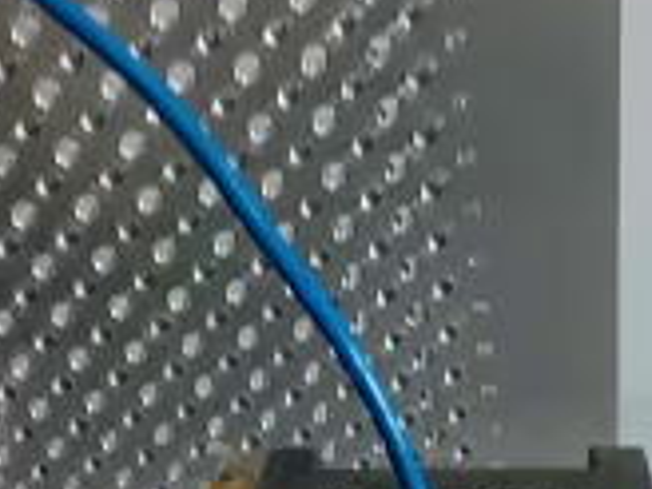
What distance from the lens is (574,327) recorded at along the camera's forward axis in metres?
0.427

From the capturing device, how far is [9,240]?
406 millimetres

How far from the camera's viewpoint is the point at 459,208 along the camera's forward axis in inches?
15.69

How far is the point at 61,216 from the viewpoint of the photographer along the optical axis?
1.306 feet

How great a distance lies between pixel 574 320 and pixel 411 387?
0.216 ft

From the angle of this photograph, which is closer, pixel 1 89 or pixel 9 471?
pixel 1 89

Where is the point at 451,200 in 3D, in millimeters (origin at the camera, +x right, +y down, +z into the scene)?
(41, -15, 397)

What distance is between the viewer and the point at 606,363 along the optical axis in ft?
1.432

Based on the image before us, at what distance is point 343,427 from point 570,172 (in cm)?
13.4

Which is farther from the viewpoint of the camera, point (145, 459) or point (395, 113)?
point (145, 459)

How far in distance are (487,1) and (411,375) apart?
14.5 cm

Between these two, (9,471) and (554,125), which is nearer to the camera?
(554,125)

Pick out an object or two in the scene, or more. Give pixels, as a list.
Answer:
- thin blue cable [240,204]

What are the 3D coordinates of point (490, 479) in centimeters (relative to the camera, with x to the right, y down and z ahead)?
(1.7, 2.4, 12.1)

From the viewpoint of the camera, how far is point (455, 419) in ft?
1.483

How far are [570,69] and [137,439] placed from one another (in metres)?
0.211

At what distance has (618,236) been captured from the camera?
406mm

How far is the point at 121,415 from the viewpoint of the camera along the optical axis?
447 millimetres
